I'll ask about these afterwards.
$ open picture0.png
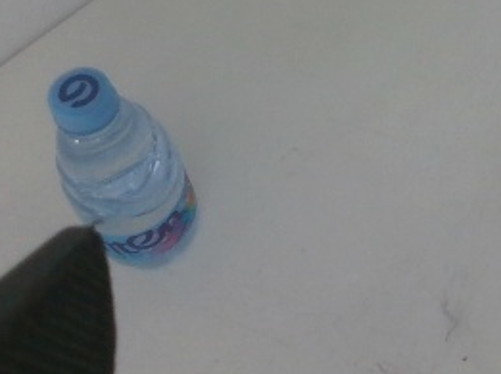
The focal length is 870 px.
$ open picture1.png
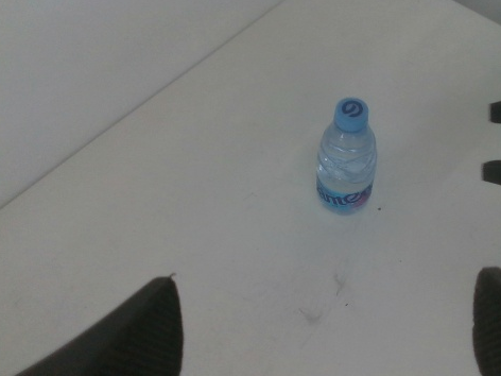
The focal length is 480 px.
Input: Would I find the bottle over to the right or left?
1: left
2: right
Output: 2
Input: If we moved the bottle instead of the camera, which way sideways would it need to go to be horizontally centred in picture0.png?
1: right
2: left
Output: 1
